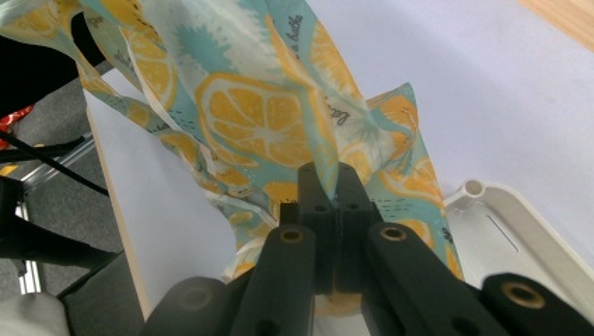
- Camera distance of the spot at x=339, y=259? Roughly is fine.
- Roughly 3 in from the viewpoint.
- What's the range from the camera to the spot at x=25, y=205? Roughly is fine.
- Looks like 52 in.
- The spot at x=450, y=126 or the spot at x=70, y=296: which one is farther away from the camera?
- The spot at x=70, y=296 sits farther back.
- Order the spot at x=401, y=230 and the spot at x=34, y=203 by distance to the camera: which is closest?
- The spot at x=401, y=230, I think.
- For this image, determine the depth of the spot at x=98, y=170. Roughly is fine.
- About 50 in.
